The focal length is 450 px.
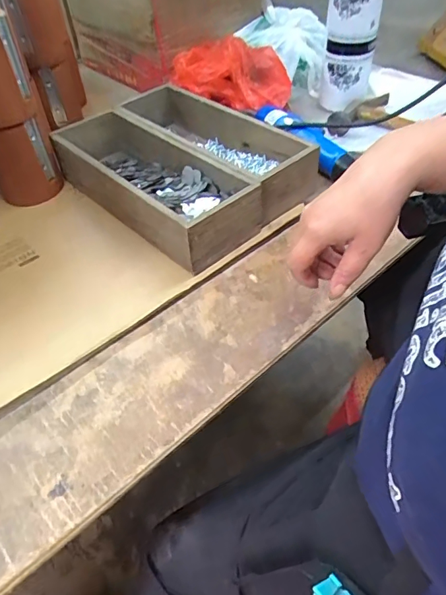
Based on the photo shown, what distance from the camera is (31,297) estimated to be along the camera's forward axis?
461mm

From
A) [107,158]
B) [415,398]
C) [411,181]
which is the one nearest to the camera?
[415,398]

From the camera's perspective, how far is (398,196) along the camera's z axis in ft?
1.077

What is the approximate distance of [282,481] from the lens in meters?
0.461

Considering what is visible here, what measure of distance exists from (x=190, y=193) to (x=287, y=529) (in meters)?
0.361

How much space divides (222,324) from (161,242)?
0.404 ft

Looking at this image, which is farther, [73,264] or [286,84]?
[286,84]

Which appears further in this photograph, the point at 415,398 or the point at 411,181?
the point at 411,181

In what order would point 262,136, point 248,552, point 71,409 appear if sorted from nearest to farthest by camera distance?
point 71,409 < point 248,552 < point 262,136

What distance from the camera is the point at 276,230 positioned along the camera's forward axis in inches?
20.55

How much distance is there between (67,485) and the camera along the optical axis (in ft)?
1.095

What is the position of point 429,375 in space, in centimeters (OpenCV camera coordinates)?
(10.7, 4.0, 23.3)

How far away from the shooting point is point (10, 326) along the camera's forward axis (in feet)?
1.448

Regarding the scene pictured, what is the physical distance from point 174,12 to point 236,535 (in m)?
0.785

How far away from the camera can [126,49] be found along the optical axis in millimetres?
797

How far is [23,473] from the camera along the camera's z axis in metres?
0.344

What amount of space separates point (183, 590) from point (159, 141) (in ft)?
1.704

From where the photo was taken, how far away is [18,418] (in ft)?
1.235

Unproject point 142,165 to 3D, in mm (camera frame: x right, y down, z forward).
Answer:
(-108, -179, 609)

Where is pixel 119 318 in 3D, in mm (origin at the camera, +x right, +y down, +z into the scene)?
(-100, 21, 437)

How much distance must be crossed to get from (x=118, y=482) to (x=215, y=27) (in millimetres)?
757

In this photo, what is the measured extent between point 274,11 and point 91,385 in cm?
77.1

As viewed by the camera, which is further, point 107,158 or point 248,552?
point 107,158
